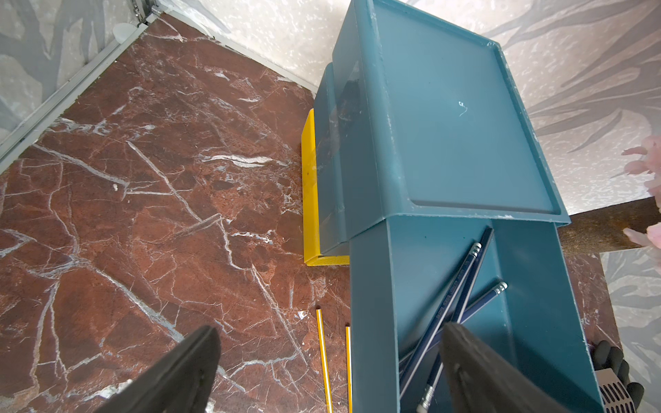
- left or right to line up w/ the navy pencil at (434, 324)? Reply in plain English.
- Pretty sure it's right.
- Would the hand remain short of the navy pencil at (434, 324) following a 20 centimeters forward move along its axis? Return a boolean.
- false
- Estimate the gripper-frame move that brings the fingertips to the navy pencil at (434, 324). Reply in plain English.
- Shift 9.2 centimeters right, 9.0 centimeters down and 7.4 centimeters forward.
